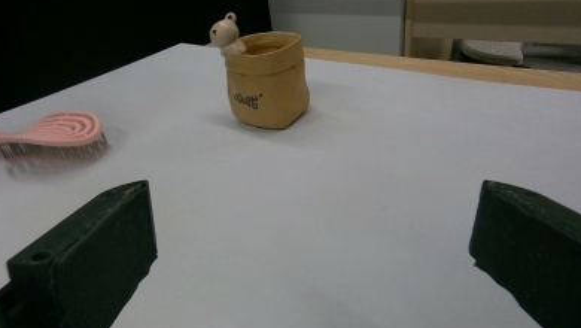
[request] Quick one: how much further out is pixel <136, 36> than pixel <43, 84>? Tell me briefly.
[reply] Just about 7.4 in.
[request] What's the depth of pixel <245, 64> in this frame? Tell me briefly.
[reply] Depth: 11.5 in.
[request] Is pixel <574, 33> less than 90 in from the camera? Return a boolean.
[reply] True
[request] How far is pixel <103, 67> from me, looking through this camera? Tell me briefly.
[reply] Estimated at 45.4 in.
[request] Find the distance between pixel <346, 11> and the camera. Answer in a sentence.
[reply] I'd estimate 58.1 in.
[request] For this image, determine the depth of pixel <438, 263>. Tell me briefly.
[reply] Maybe 7.0 in.
